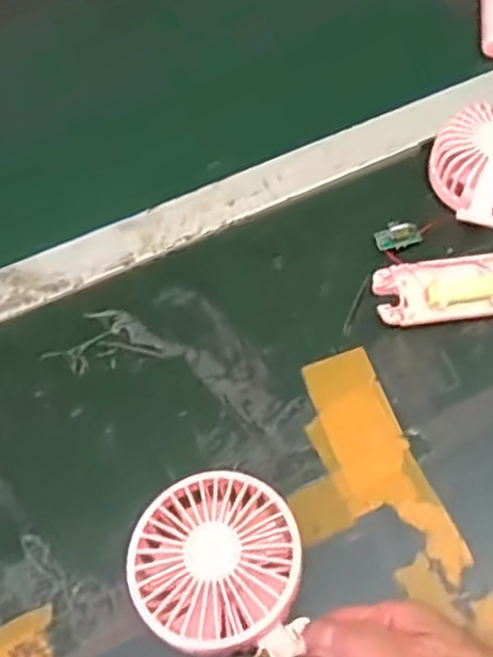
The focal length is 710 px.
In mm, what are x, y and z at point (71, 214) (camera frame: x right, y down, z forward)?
(-260, -171, 1066)

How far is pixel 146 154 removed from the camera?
1.08 metres

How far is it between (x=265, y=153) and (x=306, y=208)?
61.0 centimetres

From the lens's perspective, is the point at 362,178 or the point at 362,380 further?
the point at 362,178

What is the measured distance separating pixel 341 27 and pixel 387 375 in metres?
0.70

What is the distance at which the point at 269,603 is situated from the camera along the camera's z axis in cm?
35.4

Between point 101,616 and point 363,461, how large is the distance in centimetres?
17.1

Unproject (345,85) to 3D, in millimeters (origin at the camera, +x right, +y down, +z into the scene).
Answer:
(147, -361, 1036)

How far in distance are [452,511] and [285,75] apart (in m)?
0.80

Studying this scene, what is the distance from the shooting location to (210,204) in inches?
20.75

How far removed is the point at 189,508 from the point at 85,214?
0.77 m

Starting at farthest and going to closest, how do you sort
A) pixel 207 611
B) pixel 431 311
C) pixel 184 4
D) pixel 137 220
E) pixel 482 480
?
1. pixel 184 4
2. pixel 137 220
3. pixel 431 311
4. pixel 482 480
5. pixel 207 611

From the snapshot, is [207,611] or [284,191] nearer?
[207,611]

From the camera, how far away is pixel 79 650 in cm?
39.5

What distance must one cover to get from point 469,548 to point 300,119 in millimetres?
804

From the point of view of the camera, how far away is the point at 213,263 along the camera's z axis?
51.0 cm

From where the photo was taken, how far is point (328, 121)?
1.07 meters

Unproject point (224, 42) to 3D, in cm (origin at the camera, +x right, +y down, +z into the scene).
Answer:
(-3.3, -41.9, 102.2)

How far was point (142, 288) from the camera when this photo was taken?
505 mm

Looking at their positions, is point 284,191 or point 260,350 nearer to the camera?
point 260,350

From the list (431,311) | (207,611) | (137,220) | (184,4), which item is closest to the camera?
(207,611)

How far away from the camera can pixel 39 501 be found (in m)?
0.43

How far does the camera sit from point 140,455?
0.45 meters
